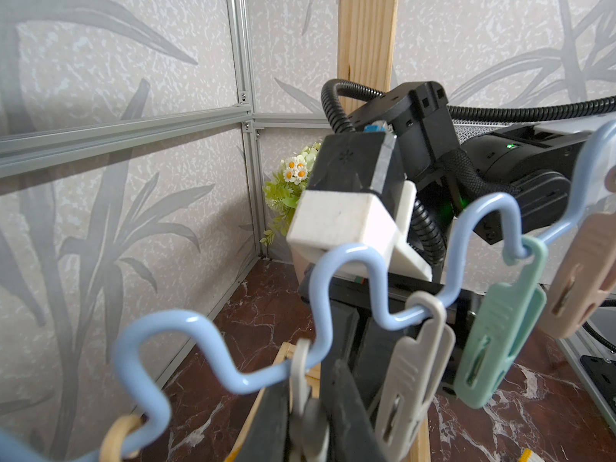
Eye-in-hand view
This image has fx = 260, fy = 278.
(1) Quick one: the point at column 206, row 156 nearer the lens than the point at column 8, row 35?
Solution: no
(2) how much deeper in the frame is the point at column 257, row 323 than the point at column 393, row 123
Tell me briefly.
Solution: My estimate is 408 mm.
(3) Depth estimate for the point at column 363, row 195, please. Tell me briefly.
Solution: Somewhere near 86 mm.
(4) Give me the depth of the point at column 343, row 416. Tell me briefly.
Solution: Looks like 70 mm.
(5) The point at column 597, row 364 — depth? Tell me briefly.
Solution: About 457 mm from the camera.
